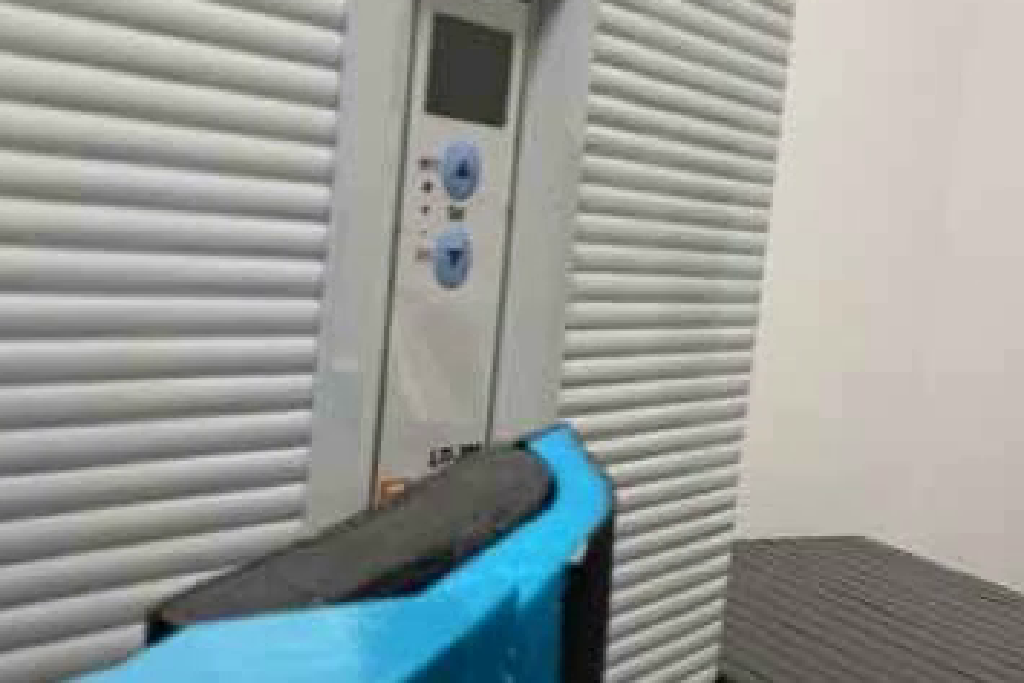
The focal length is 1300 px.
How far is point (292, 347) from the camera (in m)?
0.247
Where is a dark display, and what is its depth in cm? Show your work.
Pixel: (471, 59)
Edge pixels: (465, 120), (473, 25)
Apparent size = sqrt((473 - 465)^2 + (120 - 25)^2) = 95 px
Real size: about 2.0 cm
Distance from the camera = focal length * real size / apparent size = 1300 * 2.0 / 95 = 27.4 cm
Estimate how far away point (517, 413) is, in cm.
30.3
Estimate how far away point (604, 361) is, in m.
0.328
